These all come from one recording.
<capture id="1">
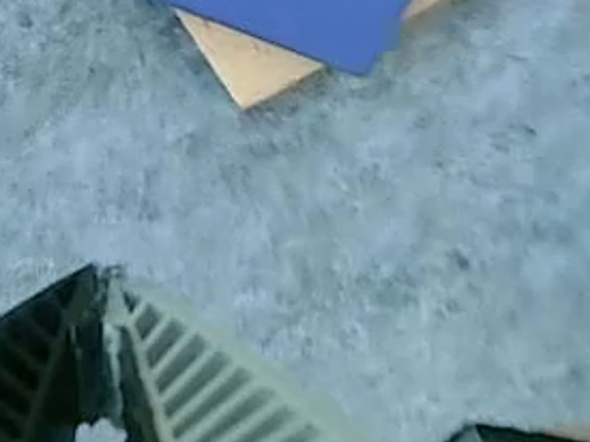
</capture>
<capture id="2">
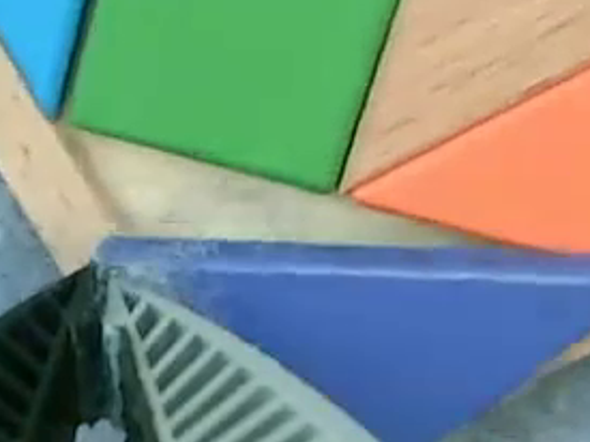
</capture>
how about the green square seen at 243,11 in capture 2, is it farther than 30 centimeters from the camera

No.

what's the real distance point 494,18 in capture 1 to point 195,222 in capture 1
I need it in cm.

About 6.4 centimeters, straight-line.

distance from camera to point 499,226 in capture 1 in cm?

19.2 centimeters from the camera.

